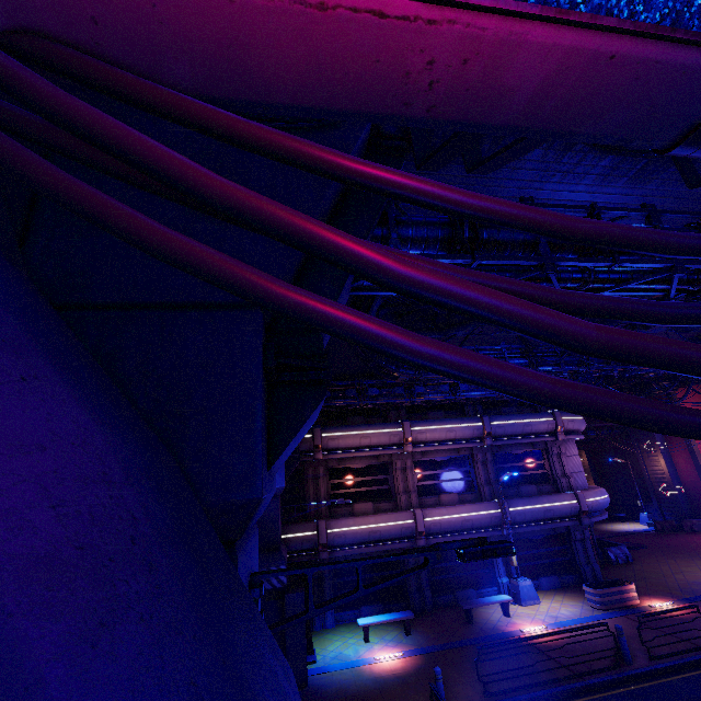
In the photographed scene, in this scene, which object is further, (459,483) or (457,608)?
(459,483)

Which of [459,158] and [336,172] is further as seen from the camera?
[459,158]

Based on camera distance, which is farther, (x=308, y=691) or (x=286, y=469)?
(x=286, y=469)

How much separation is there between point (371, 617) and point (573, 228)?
1871 centimetres

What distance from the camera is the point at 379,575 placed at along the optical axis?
18.2 m

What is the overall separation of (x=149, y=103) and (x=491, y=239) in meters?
5.46

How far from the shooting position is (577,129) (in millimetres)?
1995

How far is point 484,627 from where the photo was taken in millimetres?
15297

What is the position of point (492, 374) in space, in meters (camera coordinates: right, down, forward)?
(0.47, 0.08, 1.17)

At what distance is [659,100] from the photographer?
1.87 meters

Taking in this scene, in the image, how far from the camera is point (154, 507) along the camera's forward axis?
150 centimetres

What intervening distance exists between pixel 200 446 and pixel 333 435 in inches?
654

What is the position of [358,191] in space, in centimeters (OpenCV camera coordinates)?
(12, -232, 510)

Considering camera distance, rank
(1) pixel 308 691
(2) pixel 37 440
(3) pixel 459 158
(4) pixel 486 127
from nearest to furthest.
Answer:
1. (2) pixel 37 440
2. (4) pixel 486 127
3. (3) pixel 459 158
4. (1) pixel 308 691

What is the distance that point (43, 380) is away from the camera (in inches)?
56.5

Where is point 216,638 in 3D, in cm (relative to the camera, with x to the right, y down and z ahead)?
(-51, 109, 132)

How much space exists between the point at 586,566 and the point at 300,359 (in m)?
24.0

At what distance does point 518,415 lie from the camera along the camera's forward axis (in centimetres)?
2141

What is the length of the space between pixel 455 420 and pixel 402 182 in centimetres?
2070

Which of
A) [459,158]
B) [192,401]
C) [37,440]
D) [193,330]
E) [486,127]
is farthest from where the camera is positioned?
[459,158]

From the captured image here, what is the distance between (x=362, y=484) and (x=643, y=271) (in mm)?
16658

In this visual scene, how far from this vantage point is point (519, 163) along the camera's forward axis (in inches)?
301

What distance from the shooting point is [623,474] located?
36719mm
